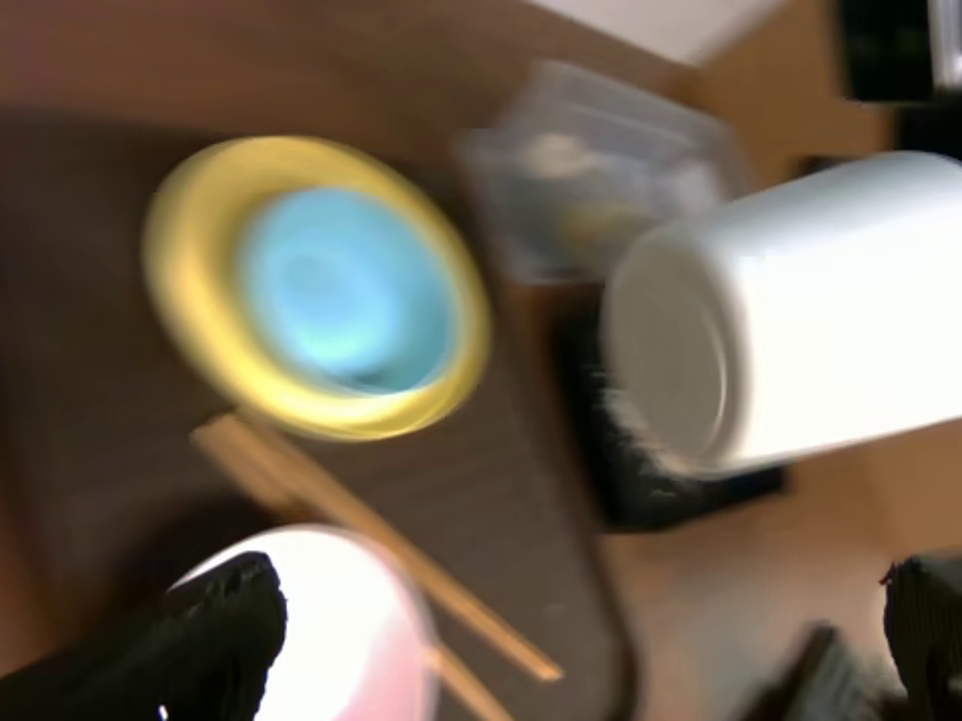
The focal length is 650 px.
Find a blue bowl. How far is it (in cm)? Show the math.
Location: (343, 279)
Edges: (241, 291), (449, 291)
Span in the image = 449 - 241 = 208 px
True span: about 11.2 cm
Distance from the camera = focal length * true span / span in the image = 650 * 11.2 / 208 = 35.0 cm
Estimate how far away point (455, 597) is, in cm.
37.1
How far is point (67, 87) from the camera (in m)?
0.319
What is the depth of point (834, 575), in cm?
73.7
